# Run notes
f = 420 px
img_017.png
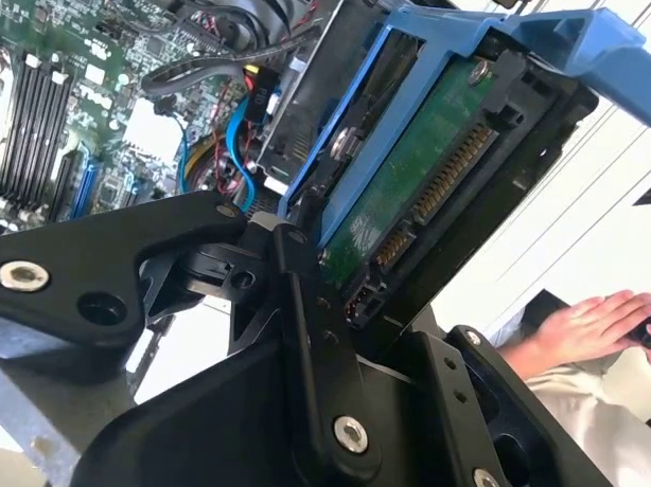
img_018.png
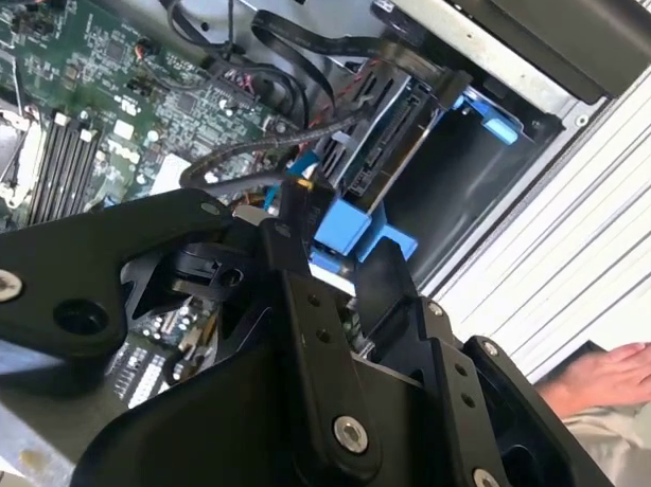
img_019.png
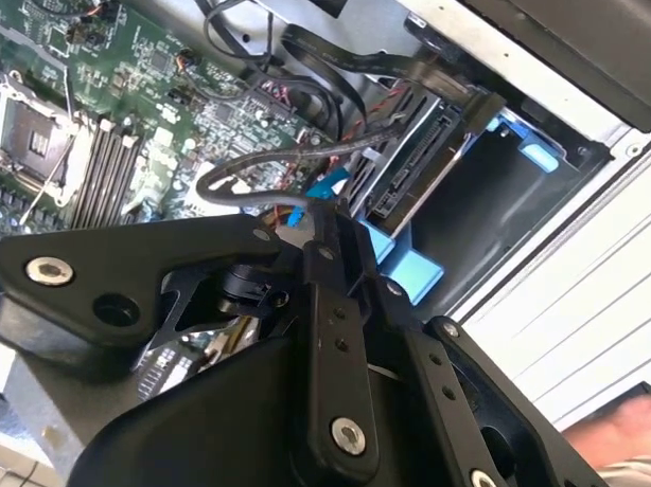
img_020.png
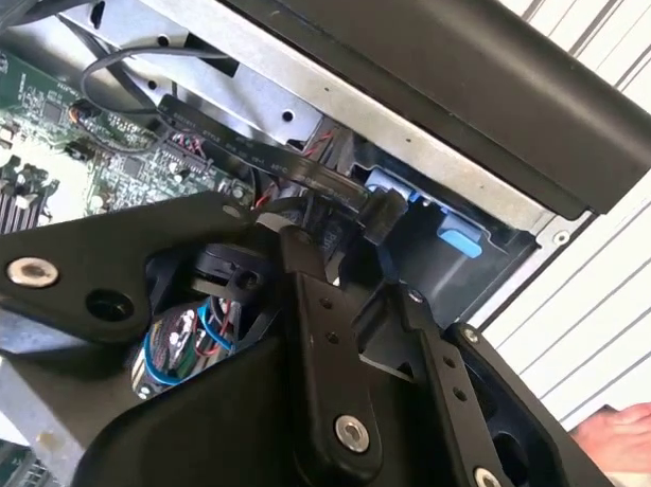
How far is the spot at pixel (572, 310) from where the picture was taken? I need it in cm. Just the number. 34.3
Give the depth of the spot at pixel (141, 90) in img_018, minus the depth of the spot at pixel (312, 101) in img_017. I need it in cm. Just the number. 8.4
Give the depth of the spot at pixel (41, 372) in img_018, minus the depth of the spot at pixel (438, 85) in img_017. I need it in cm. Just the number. -5.0
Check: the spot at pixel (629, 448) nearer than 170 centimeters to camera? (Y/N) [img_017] Y
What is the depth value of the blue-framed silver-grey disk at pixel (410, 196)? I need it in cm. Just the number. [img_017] 10.2
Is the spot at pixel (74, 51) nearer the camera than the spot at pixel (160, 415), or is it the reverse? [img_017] spot at pixel (160, 415)
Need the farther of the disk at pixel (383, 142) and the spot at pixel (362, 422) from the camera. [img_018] disk at pixel (383, 142)
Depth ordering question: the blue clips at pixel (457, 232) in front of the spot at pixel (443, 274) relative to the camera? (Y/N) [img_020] Y
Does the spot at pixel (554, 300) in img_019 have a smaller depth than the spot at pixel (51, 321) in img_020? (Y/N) N
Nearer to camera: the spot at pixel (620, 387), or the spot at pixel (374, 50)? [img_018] spot at pixel (374, 50)
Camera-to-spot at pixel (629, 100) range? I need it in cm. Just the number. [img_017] 7.1
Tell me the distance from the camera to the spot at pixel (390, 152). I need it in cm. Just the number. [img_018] 20.4
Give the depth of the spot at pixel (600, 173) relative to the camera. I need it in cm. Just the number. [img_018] 35.3
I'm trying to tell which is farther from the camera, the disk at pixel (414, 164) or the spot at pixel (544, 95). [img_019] disk at pixel (414, 164)
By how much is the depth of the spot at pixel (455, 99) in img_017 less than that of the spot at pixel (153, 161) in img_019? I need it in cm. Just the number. 25.5
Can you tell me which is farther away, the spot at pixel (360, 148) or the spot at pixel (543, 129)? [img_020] spot at pixel (360, 148)
